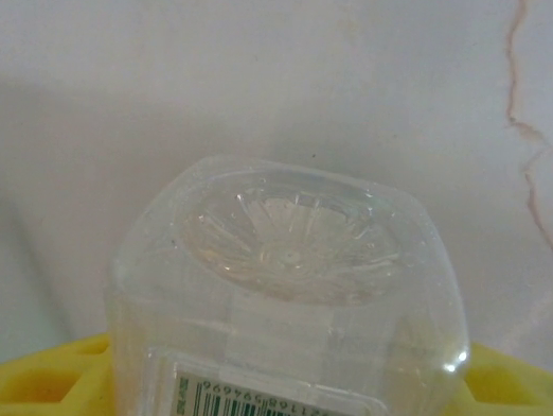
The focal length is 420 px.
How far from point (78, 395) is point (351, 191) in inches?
3.60

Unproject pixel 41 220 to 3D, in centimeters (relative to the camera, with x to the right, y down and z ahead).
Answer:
(-10.3, 0.5, 17.6)

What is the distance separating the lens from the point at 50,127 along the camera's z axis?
0.512 ft

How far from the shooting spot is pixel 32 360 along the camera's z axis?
0.071 metres

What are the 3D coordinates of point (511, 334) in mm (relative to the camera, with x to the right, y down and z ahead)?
(74, 40, 136)

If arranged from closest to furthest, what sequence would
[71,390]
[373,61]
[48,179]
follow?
1. [71,390]
2. [373,61]
3. [48,179]

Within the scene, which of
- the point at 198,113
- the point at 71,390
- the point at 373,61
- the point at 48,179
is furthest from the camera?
the point at 48,179

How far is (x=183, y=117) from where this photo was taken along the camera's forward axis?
0.455 ft

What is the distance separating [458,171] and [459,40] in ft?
0.116

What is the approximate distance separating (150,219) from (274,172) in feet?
0.175

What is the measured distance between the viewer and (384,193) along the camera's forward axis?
128mm

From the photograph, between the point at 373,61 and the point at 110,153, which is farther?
the point at 110,153

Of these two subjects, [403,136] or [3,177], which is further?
[3,177]

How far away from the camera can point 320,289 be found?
0.126 metres

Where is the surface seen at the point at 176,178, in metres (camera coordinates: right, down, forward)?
(-0.036, -0.011, 0.148)

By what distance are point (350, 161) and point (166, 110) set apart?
0.209ft

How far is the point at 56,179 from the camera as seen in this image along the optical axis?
165mm

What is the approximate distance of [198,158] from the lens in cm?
14.3

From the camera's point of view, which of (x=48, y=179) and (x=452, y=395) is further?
(x=48, y=179)

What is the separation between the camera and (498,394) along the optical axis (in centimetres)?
7.1

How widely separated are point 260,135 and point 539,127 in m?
0.078

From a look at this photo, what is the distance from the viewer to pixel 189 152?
5.63 inches
